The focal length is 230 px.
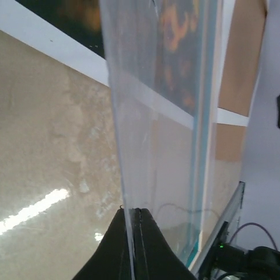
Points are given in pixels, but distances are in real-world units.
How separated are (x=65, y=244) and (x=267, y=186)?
2.603 feet

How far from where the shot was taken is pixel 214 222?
535mm

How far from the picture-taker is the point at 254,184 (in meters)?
0.80

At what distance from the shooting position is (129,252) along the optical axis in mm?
67

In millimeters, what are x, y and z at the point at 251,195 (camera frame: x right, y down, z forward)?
(396, 196, 821)

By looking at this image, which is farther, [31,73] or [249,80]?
[249,80]

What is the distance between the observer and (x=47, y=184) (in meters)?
0.14

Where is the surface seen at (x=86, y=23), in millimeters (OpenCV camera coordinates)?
(-33, -72, 138)

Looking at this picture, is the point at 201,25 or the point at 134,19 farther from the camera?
the point at 201,25

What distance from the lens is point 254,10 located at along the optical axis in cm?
48.7

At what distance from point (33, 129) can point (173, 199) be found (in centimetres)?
22.1

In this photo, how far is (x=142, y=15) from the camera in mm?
182

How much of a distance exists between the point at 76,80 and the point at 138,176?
4.44 inches

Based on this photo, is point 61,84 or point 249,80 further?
point 249,80

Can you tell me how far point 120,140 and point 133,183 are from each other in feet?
0.17

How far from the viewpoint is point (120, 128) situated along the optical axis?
18.2 centimetres

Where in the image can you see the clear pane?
[164,175]

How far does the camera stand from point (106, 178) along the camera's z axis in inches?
7.12
